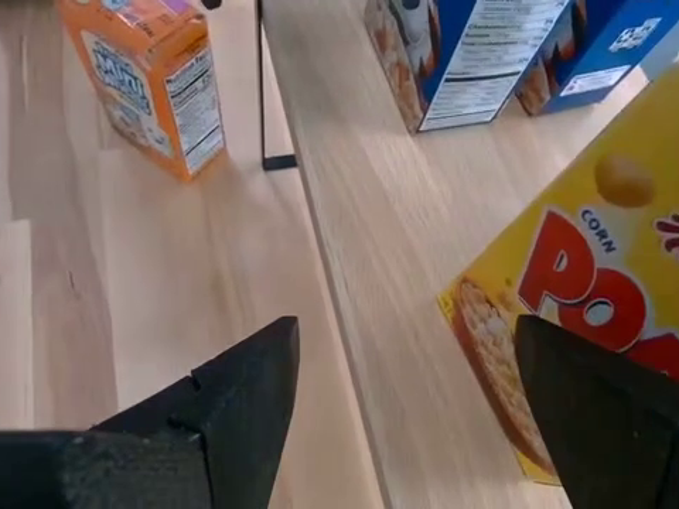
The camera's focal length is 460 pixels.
Q: Point [153, 129] and point [391, 115]: which of them is farther from the lens? Tell me briefly.
A: Probably point [153, 129].
Q: Okay, how far behind point [219, 424] does point [282, 130] sit, in meters? Tell me briefly.
A: Point [282, 130] is 0.304 m farther back.
Q: How much distance separates the camera from point [183, 250], in meters? Tell me briefly.
A: Somewhere near 0.322 m.
